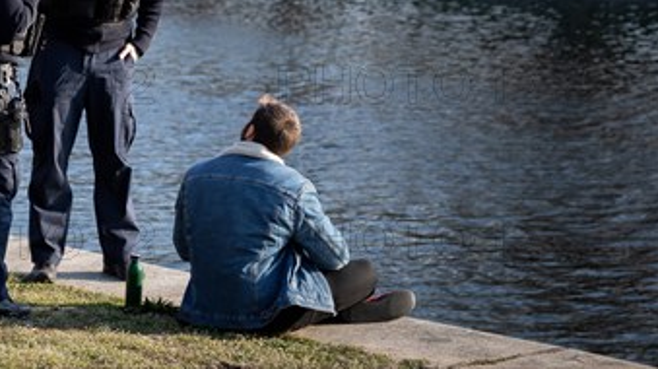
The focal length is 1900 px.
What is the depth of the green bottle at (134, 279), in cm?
937.5
